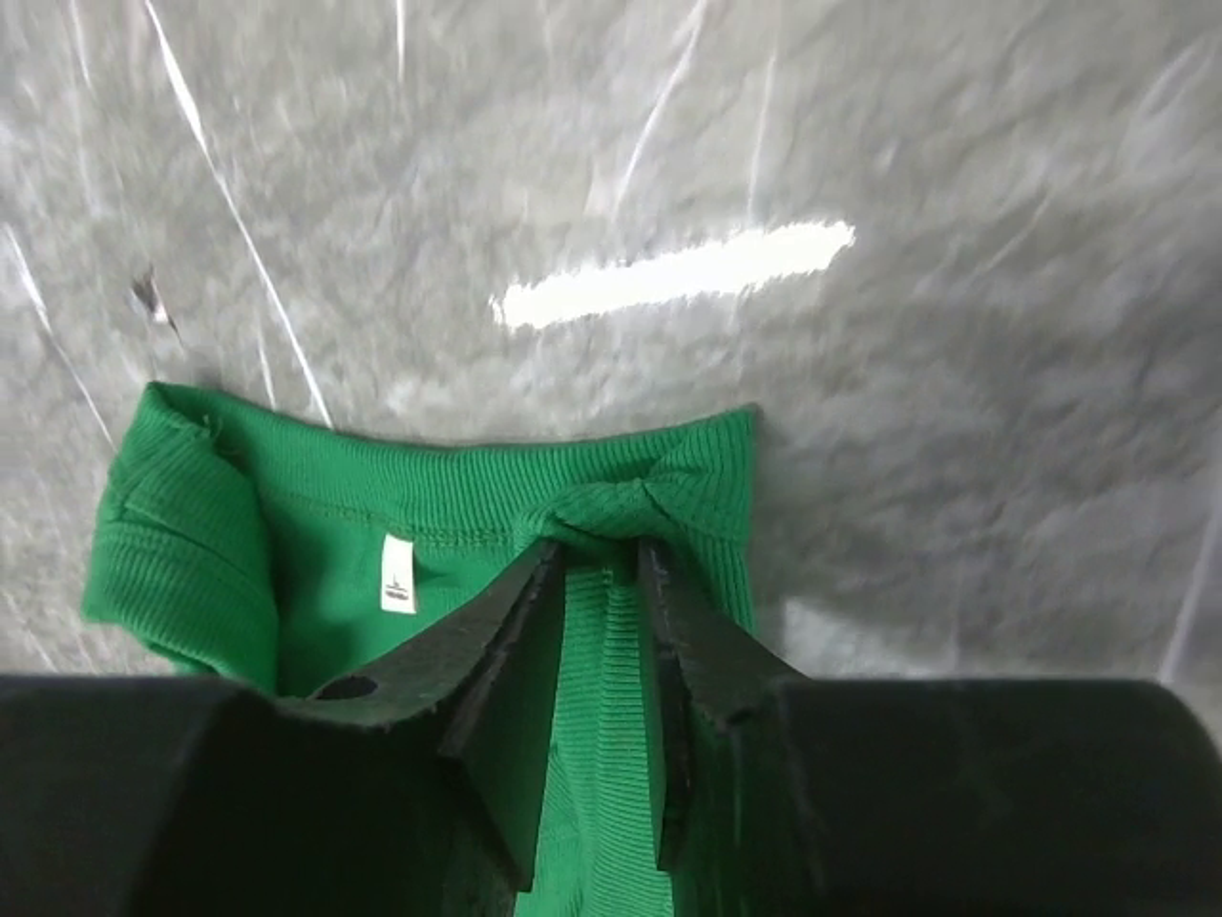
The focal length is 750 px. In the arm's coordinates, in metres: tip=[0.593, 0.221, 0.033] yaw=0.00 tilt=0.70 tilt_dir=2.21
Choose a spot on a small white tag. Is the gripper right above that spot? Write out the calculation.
Small white tag: at (396, 553)
Spot straight below the gripper: (599, 547)
Error right in the image ≈ -0.061 m
Error up in the image ≈ -0.018 m
Image right, in the arm's axes = (cos(yaw), sin(yaw)) = (cos(0.00), sin(0.00)) = (1.000, 0.000)
Image up, in the arm's axes = (-sin(yaw), cos(yaw)) = (0.000, 1.000)
Move = error right · image right + error up · image up = -0.061 · (1.000, 0.000) + (-0.018) · (0.000, 1.000) = (-0.061, -0.018) m
New position = tip + move = (0.593, 0.221) + (-0.061, -0.018) = (0.532, 0.203) m
Length of the move = √((-0.061)² + (-0.018)²) = 0.064 m
Lined up (within 0.02 m)? 0.064 ≥ 0.02, so no
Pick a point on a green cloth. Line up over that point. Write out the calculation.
Green cloth: at (249, 516)
Spot straight below the gripper: (599, 547)
Error right in the image ≈ -0.111 m
Error up in the image ≈ -0.016 m, ignoring height (the point only appears above the landing spot because of the viewpoint)
Image right, in the arm's axes = (cos(yaw), sin(yaw)) = (cos(0.00), sin(0.00)) = (1.000, 0.000)
Image up, in the arm's axes = (-sin(yaw), cos(yaw)) = (0.000, 1.000)
Move = error right · image right + error up · image up = -0.111 · (1.000, 0.000) + (-0.016) · (0.000, 1.000) = (-0.111, -0.016) m
New position = tip + move = (0.593, 0.221) + (-0.111, -0.016) = (0.482, 0.205) m
Length of the move = √((-0.111)² + (-0.016)²) = 0.112 m
Already lined up (within 0.02 m)? 0.112 ≥ 0.02, so no
